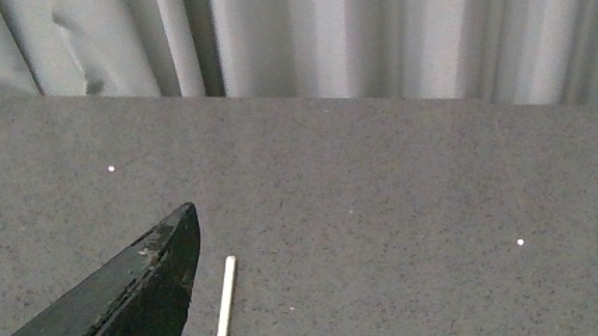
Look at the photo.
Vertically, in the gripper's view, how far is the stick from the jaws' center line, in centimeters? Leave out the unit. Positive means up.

-28.4

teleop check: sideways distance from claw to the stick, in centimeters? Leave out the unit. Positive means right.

-12.8

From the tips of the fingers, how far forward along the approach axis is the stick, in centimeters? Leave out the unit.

25.5

